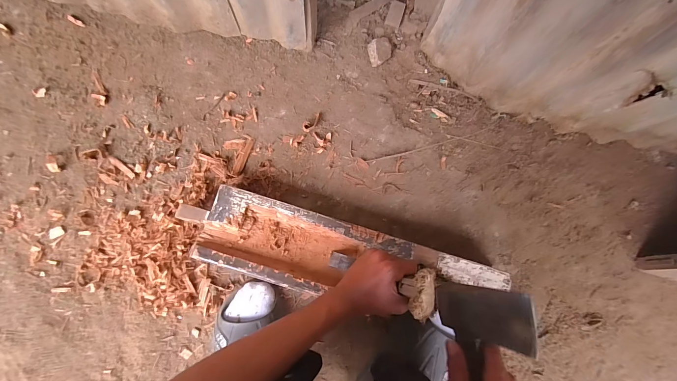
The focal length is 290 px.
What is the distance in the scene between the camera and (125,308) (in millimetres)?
520

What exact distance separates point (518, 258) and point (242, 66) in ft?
2.190

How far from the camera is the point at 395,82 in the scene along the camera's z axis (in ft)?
2.012

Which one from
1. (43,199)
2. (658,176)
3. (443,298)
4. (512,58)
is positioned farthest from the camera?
(658,176)

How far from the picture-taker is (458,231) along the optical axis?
0.573 metres

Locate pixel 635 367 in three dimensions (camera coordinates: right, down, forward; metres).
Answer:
(0.578, 0.345, 0.561)

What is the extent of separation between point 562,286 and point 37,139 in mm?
1046

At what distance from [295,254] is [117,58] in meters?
0.513

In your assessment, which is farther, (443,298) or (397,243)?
(397,243)

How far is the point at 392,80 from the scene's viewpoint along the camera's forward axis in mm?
612

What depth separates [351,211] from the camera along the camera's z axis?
57.0 centimetres

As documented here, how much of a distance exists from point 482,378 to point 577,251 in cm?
40.5

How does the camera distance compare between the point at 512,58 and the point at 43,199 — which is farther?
the point at 43,199

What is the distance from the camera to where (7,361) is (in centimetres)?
49.1

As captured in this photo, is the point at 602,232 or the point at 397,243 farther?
the point at 602,232

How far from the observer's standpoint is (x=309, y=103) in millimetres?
584

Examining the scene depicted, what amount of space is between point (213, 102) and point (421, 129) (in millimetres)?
421

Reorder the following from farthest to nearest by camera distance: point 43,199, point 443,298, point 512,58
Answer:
point 43,199 > point 512,58 > point 443,298

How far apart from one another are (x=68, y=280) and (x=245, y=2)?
58.3 centimetres

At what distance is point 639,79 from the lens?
426 mm

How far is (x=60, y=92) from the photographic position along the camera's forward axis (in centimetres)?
54.4

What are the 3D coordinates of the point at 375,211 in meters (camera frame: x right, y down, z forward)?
(0.073, 0.042, 0.570)

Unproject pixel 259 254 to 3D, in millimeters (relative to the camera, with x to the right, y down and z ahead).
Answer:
(-140, 113, 511)
